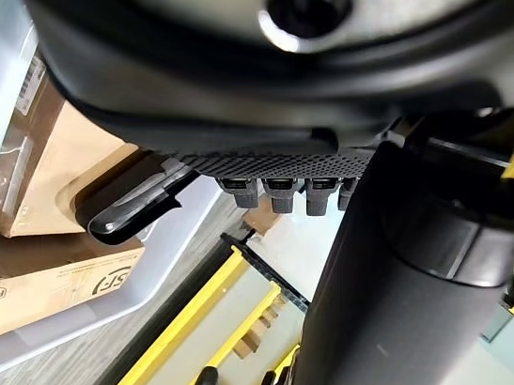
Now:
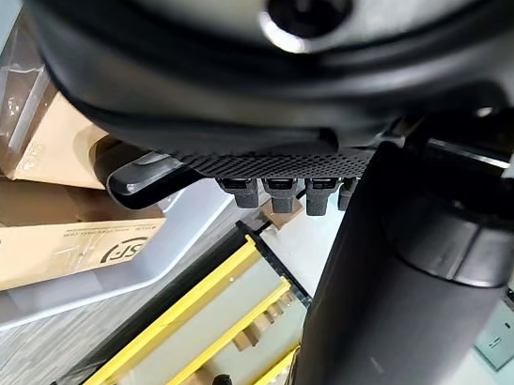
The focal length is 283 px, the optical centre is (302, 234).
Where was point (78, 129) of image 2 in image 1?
[58, 188]
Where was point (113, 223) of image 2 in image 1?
[98, 259]
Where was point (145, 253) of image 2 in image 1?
[131, 279]
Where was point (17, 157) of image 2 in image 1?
[11, 218]
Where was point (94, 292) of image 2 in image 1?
[89, 321]
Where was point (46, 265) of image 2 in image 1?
[45, 304]
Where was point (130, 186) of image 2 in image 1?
[109, 225]
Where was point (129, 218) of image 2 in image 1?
[111, 252]
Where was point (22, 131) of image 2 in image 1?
[12, 198]
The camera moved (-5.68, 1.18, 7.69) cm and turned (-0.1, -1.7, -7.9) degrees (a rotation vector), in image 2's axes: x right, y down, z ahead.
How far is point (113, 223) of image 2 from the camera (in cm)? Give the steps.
Match in image 1: (98, 259)
Lens distortion: small
Without the rotation = (98, 259) rotated by (0.1, 1.7, 7.9) degrees = (109, 231)
Parallax in y = 231 - 223 = 8 px, too small to triangulate
Depth by eye ≈ 44.1 cm
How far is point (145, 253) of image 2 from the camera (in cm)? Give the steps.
Match in image 1: (131, 279)
Lens distortion: small
Without the rotation = (131, 279) rotated by (0.1, 1.7, 7.9) degrees = (138, 255)
Parallax in x = 138 - 145 = -7 px, too small to triangulate
Depth by eye ≈ 60.6 cm
